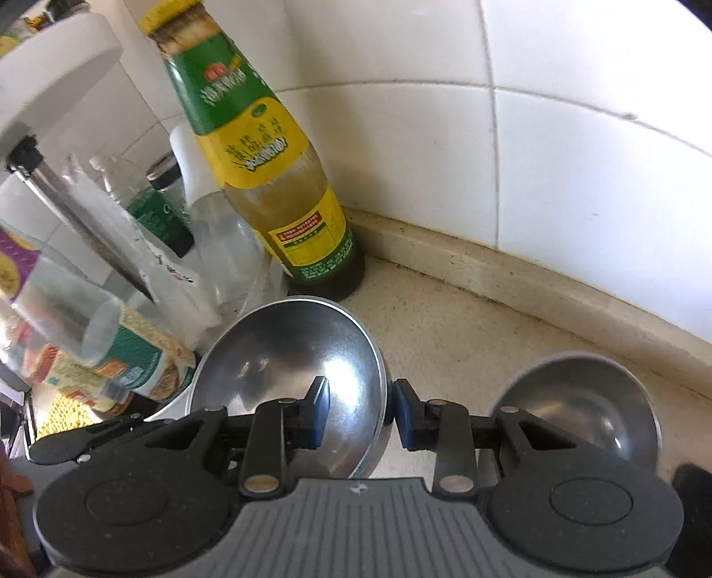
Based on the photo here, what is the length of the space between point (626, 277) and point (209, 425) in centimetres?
22.9

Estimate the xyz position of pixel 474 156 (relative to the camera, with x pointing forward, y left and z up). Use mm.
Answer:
(169, -68, 88)

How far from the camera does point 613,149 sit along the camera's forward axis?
10.7 centimetres

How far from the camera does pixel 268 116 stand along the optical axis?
0.161 m

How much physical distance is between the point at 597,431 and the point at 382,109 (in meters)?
0.232

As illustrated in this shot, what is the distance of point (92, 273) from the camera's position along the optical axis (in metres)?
0.364

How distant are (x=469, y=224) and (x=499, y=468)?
0.183 meters

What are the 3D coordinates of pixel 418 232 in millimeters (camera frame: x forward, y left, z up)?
(256, -48, 60)

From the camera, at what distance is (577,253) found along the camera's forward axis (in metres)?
0.174

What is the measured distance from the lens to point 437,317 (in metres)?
0.258

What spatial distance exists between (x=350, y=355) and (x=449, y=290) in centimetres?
13.9

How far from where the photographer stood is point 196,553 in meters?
0.037

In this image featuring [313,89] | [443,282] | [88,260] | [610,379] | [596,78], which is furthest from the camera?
[88,260]

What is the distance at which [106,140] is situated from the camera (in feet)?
1.011

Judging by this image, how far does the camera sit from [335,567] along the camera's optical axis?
38 millimetres

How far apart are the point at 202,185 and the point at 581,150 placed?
288mm

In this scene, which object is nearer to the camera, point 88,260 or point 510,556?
point 510,556

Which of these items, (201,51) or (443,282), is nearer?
(201,51)

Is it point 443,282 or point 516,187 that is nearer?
point 516,187

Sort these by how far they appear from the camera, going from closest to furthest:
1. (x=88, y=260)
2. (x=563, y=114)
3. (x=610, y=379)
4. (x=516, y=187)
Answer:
1. (x=563, y=114)
2. (x=610, y=379)
3. (x=516, y=187)
4. (x=88, y=260)

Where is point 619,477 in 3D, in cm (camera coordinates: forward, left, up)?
(4.8, -5.7, -3.7)

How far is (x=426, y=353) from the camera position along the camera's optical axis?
245 millimetres

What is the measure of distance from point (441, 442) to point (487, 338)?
180mm
